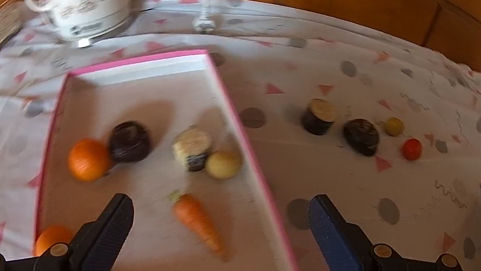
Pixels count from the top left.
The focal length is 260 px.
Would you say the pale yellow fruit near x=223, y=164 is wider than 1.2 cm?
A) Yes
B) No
A)
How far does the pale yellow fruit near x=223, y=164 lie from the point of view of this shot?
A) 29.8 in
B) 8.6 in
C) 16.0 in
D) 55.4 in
B)
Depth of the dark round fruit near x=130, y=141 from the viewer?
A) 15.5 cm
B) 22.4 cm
B)
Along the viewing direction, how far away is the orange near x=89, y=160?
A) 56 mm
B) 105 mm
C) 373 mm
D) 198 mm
D)
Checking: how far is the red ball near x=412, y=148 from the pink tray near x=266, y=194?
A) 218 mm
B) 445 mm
A)
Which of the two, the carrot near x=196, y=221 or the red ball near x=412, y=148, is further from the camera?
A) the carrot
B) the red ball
B)
